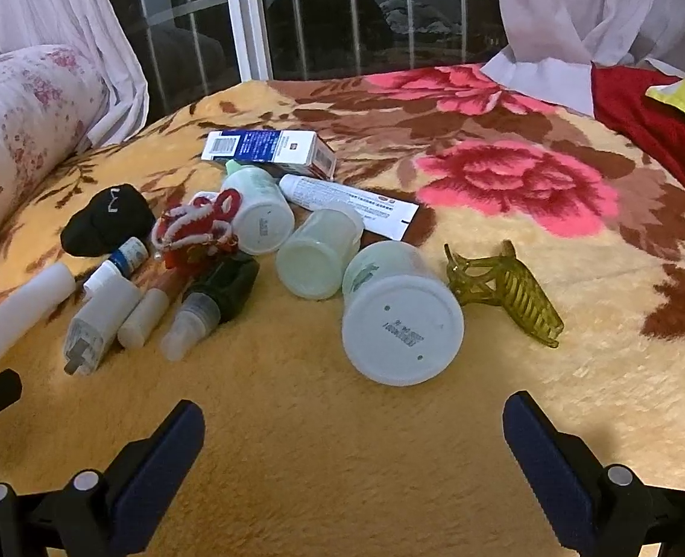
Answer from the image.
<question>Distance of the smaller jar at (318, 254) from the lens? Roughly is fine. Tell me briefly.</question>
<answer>Maybe 0.21 m.</answer>
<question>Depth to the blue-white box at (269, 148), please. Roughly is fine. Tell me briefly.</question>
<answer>Looks like 0.29 m.</answer>
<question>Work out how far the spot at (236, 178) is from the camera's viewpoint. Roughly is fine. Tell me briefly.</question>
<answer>Somewhere near 0.27 m.</answer>
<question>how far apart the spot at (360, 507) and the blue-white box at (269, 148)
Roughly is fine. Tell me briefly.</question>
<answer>Close to 0.27 m.</answer>
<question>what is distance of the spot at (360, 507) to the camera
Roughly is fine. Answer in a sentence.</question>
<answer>The spot at (360, 507) sits about 0.11 m away.</answer>
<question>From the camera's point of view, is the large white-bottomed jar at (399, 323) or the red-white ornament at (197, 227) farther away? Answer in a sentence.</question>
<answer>The red-white ornament is further.</answer>
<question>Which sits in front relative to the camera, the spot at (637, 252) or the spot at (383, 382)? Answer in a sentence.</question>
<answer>Pretty sure it's the spot at (383, 382).</answer>
